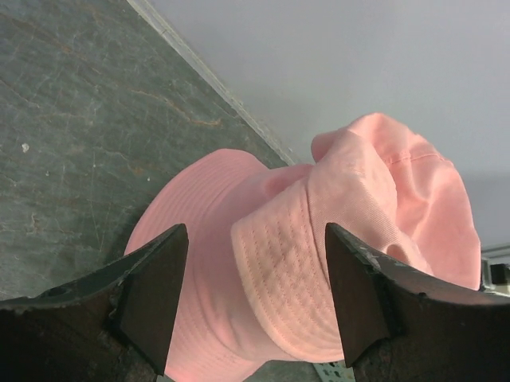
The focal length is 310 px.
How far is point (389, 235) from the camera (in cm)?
16.4
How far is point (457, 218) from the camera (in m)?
0.25
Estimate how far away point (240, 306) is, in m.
0.24
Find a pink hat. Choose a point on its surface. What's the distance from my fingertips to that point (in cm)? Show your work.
Where the fingertips would meet: at (254, 230), depth ≈ 14.9 cm
Pink hat: at (256, 304), depth ≈ 19.1 cm
Ahead = object depth - fingertip depth = 19.1 - 14.9 = 4.2 cm
Right of the fingertips ≈ 0.0 cm
Down from the fingertips ≈ 5.1 cm
Distance = √(ahead² + right² + down²) = √(4.2² + 0.0² + 5.1²) = 6.6 cm
